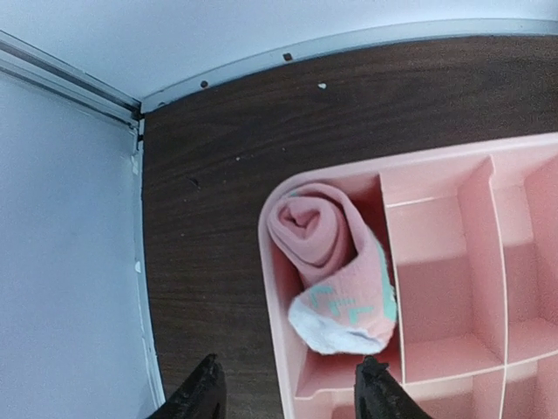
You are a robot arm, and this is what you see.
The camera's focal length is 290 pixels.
From the camera's view, compared with the pink plastic divided tray at (464, 216), is the pink sock right or left?
Answer: left
Against the pink sock, is the pink plastic divided tray at (464, 216) down or up in the picture?
Answer: up
Compared with the pink plastic divided tray at (464, 216), is the pink sock closer to the camera or farther from it?
Answer: closer
